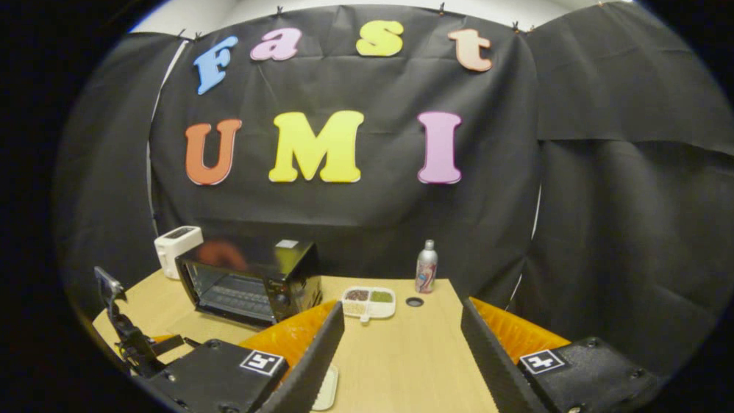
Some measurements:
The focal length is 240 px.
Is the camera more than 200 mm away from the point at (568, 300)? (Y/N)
Y
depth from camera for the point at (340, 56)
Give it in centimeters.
76.8 cm
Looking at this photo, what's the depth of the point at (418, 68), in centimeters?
76.7 cm
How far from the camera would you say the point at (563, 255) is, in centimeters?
63.1 cm
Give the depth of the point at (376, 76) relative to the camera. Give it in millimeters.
789 mm
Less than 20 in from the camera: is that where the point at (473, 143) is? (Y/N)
N
